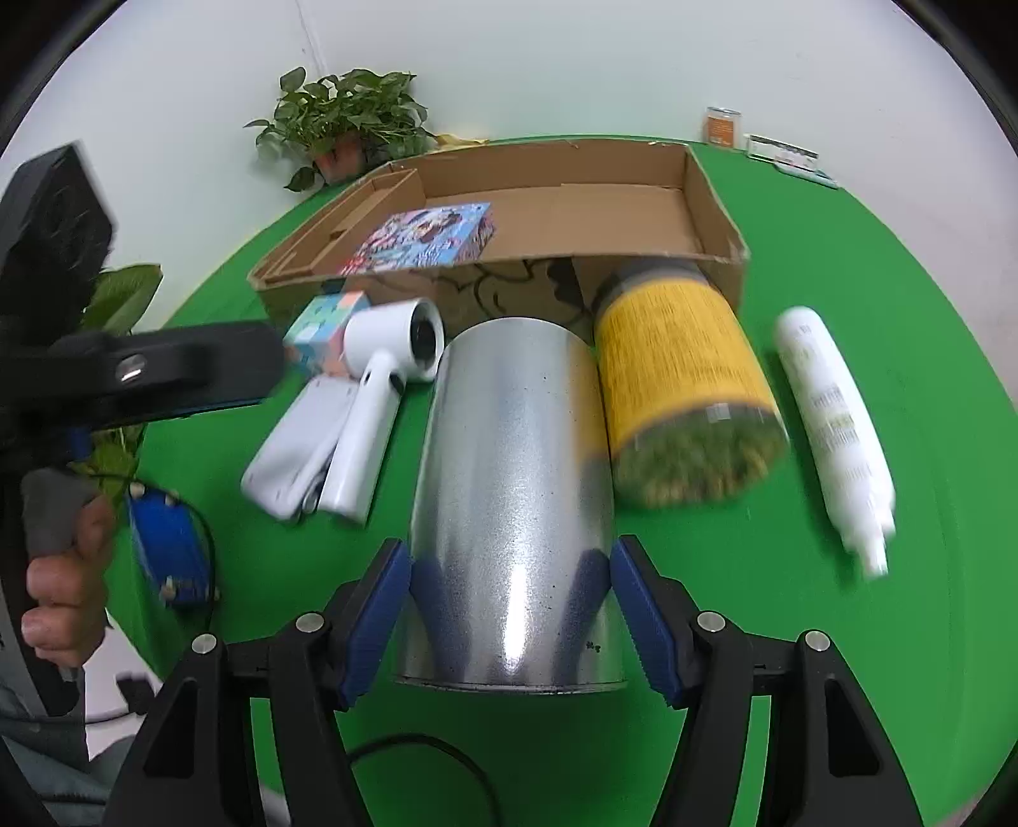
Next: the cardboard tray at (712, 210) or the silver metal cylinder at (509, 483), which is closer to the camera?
the silver metal cylinder

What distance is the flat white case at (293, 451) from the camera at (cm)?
22.8 centimeters

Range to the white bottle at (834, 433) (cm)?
14.6 centimeters

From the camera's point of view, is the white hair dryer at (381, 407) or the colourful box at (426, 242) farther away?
the colourful box

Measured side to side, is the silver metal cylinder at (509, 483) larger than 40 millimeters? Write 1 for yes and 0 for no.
1

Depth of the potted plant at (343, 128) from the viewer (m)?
0.695 meters

